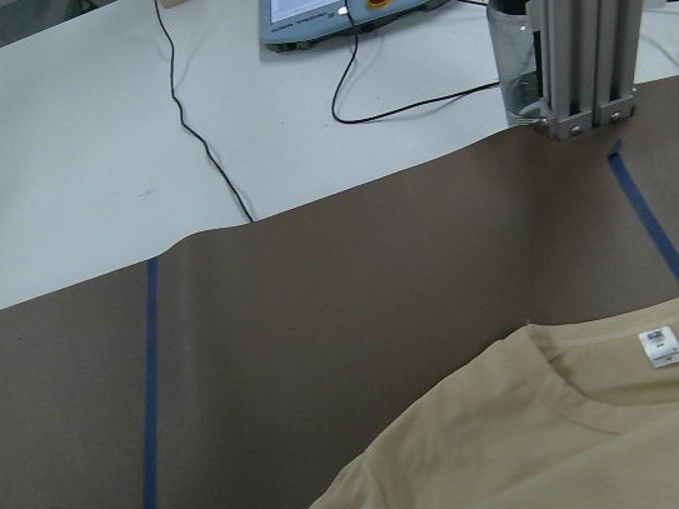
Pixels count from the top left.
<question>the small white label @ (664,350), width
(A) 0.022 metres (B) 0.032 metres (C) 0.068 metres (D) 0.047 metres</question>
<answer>A</answer>
